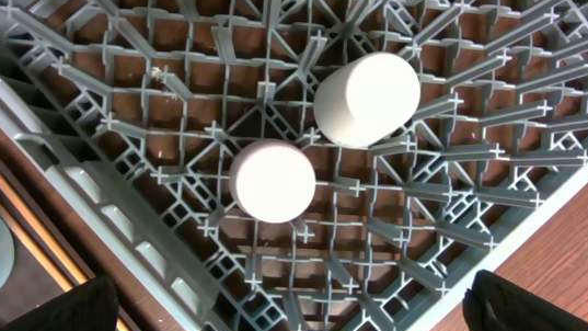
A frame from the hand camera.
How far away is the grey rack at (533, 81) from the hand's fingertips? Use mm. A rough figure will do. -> 380 mm, roughly.
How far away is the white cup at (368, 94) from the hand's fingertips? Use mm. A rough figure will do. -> 197 mm, roughly.
